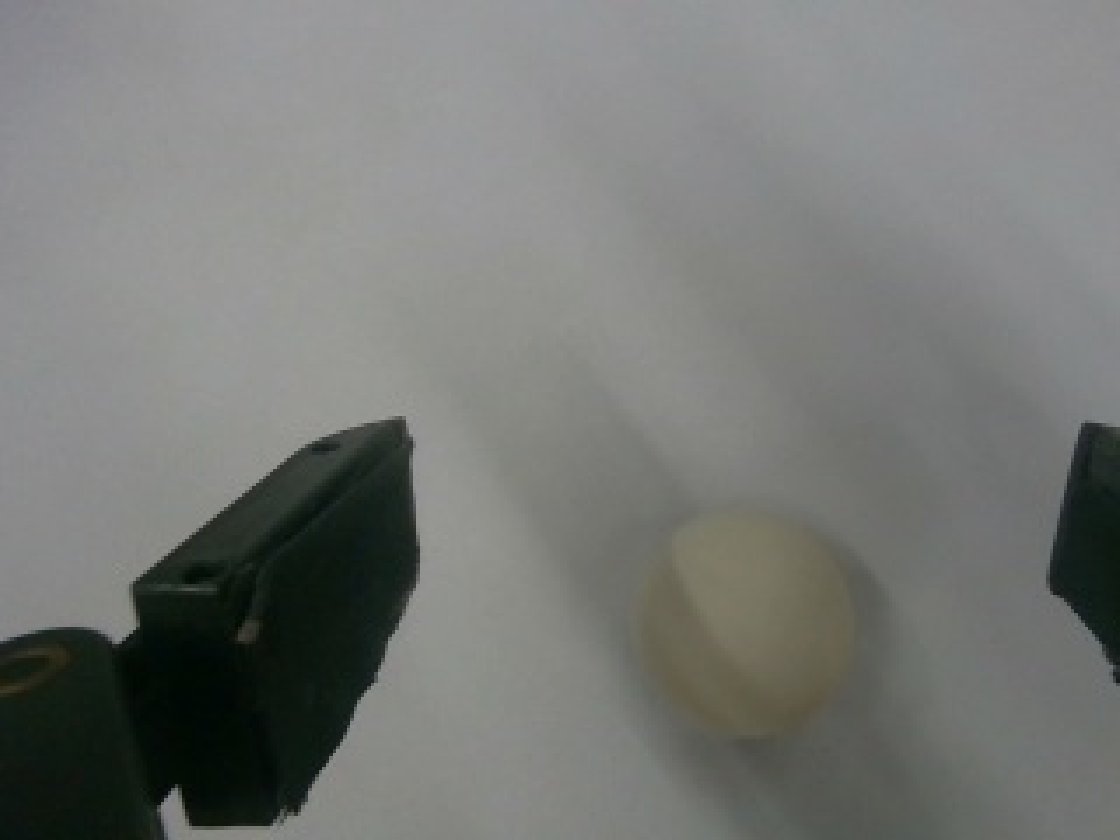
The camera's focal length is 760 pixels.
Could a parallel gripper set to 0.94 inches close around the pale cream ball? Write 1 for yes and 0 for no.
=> 0
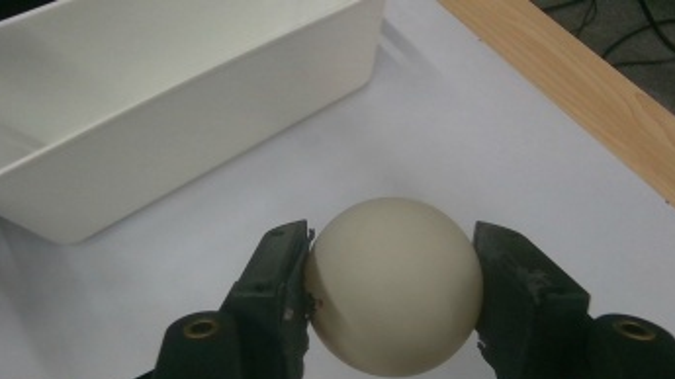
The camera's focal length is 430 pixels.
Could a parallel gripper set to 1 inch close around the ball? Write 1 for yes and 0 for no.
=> 0
